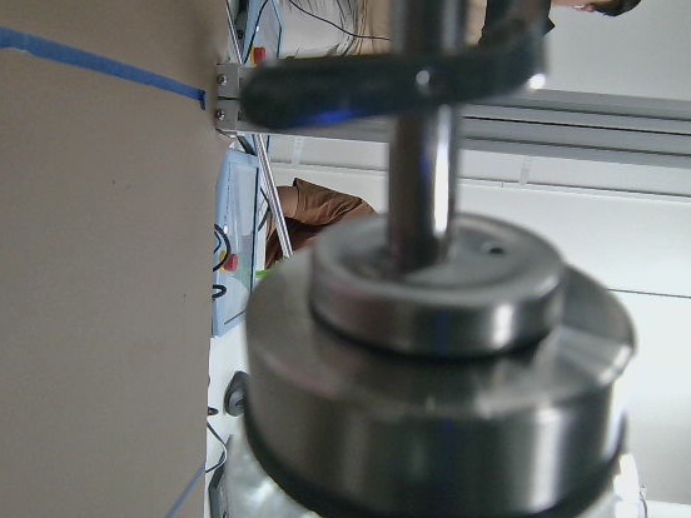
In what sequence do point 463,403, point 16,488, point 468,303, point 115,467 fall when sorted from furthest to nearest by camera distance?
point 115,467
point 16,488
point 463,403
point 468,303

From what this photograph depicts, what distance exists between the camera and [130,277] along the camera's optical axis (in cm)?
43.0

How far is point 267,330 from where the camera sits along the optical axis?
0.511 feet

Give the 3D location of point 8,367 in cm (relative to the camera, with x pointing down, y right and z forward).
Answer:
(5.6, -17.5, 30.1)

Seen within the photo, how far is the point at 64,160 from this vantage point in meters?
0.333

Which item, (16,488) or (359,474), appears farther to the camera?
(16,488)

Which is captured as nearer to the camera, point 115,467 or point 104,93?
point 104,93

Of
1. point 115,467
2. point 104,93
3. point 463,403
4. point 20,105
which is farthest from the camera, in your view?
point 115,467

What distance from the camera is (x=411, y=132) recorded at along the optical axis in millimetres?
112

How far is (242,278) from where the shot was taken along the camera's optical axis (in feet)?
3.348

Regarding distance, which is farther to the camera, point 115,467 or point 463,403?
point 115,467

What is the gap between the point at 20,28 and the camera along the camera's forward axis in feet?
0.938

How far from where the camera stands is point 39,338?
32.6cm

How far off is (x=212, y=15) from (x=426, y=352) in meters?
0.505

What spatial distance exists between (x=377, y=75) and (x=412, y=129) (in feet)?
0.056

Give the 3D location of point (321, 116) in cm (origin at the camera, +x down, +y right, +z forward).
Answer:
(-2.5, -0.4, 10.0)

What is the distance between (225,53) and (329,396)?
523 mm

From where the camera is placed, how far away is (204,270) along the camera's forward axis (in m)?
0.596

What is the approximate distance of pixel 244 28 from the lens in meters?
0.921

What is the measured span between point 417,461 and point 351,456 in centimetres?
1.6

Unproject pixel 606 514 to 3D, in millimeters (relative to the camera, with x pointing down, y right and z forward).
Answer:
(69, 71, 156)

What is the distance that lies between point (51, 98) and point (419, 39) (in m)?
0.279

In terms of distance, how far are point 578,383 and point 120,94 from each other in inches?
14.42
